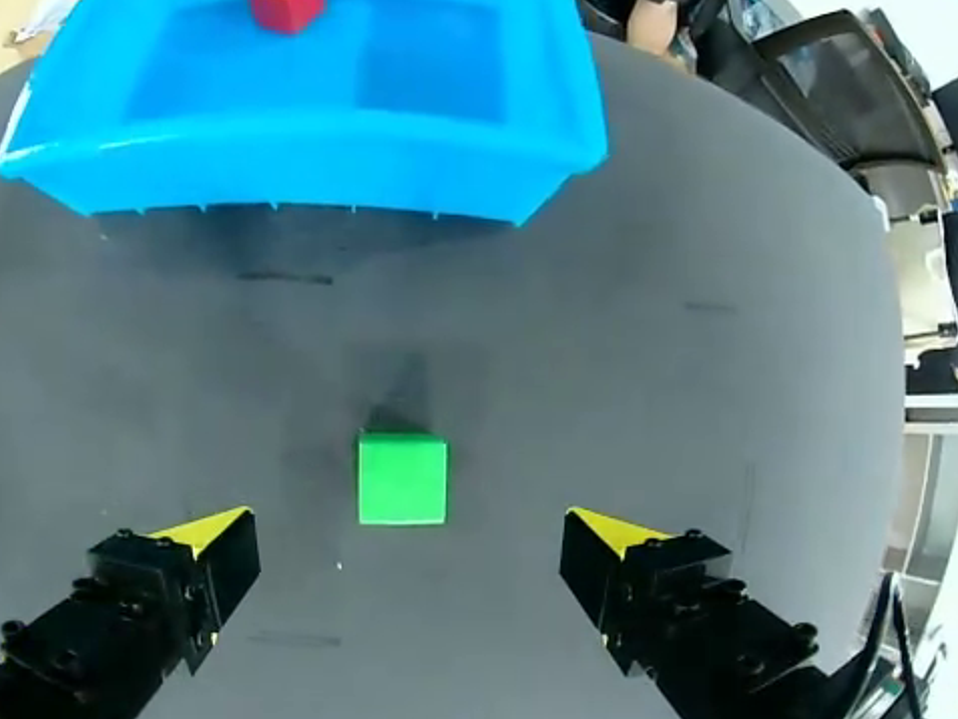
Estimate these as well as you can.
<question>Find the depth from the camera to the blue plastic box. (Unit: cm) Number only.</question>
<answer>17.2</answer>
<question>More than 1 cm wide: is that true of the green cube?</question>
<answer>yep</answer>
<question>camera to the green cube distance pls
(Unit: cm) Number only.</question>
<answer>13.6</answer>
